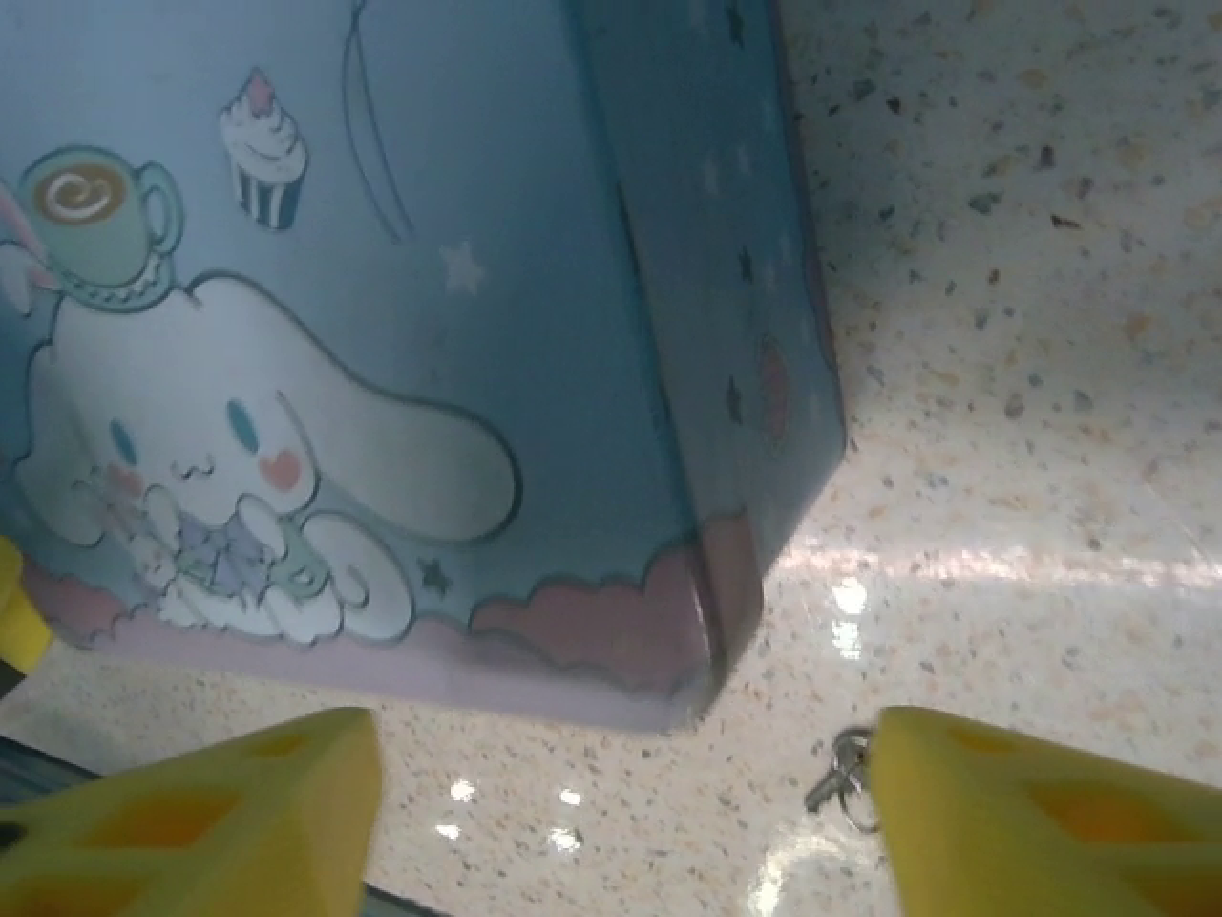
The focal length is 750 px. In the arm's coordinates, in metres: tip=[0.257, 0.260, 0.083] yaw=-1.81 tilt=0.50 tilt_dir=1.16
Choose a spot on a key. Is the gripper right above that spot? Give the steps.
Key: pixel (842, 774)
Going straight down, the gripper lands at: (625, 743)
Offset right in the picture ≈ 0.016 m
Offset up in the picture ≈ -0.063 m
Picture right, in the arm's axes = (cos(yaw), sin(yaw)) = (cos(-1.81), sin(-1.81)) = (-0.237, -0.972)
Picture up, in the arm's axes = (-sin(yaw), cos(yaw)) = (0.972, -0.237)
Move = offset right * picture right + offset up * picture up = 0.016 * (-0.237, -0.972) + (-0.063) * (0.972, -0.237) = (-0.065, -0.001) m
Target = tip + move = (0.257, 0.260) + (-0.065, -0.001) = (0.192, 0.259) m
Distance to move = sqrt((-0.065)^2 + (-0.001)^2) = 0.065 m
Lined up (within 0.02 m)? 0.065 >= 0.02, so no
